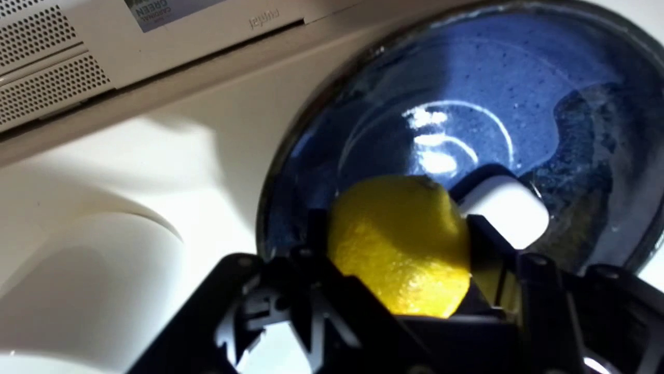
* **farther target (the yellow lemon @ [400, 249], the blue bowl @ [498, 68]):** The blue bowl
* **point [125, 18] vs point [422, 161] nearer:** Point [422, 161]
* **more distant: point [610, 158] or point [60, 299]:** Point [610, 158]
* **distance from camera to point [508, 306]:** 4.8 inches
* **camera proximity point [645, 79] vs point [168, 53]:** Point [645, 79]
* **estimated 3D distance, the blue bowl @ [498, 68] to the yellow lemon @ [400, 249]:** 3.8 inches
